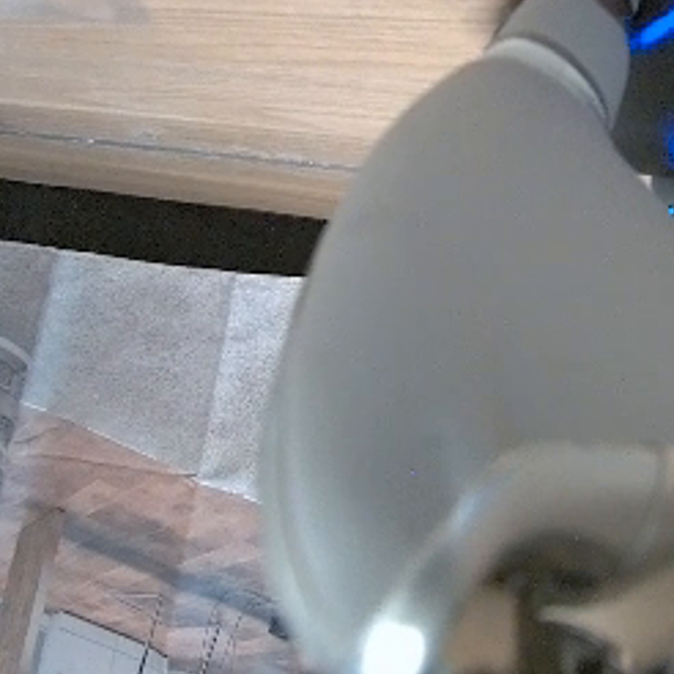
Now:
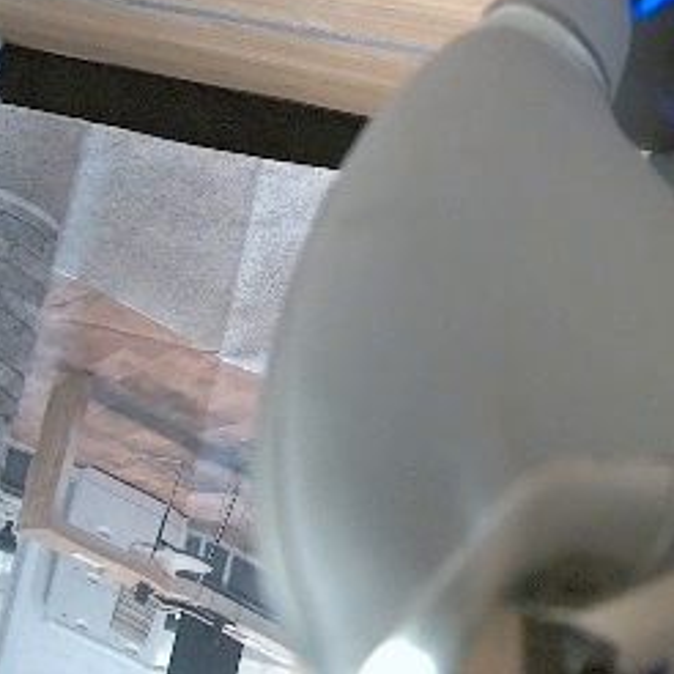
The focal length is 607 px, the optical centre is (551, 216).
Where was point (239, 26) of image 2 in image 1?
[211, 158]
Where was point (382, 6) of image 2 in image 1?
[349, 142]
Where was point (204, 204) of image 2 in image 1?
[177, 322]
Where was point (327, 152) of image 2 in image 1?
[300, 260]
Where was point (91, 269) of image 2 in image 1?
[62, 399]
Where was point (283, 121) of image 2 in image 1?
[257, 233]
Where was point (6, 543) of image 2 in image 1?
out of view
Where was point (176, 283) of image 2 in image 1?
[151, 407]
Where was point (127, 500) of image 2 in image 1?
[102, 644]
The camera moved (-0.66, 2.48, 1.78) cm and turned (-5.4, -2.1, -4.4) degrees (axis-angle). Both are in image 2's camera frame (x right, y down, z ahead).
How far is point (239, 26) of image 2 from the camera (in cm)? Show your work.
In image 1: (211, 158)
Lens distortion: small, but non-square pixels can throw off triangulation
Estimated depth ≈ 44.0 cm
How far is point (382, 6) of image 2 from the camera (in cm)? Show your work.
In image 1: (349, 142)
Lens distortion: small, but non-square pixels can throw off triangulation
Estimated depth ≈ 33.4 cm
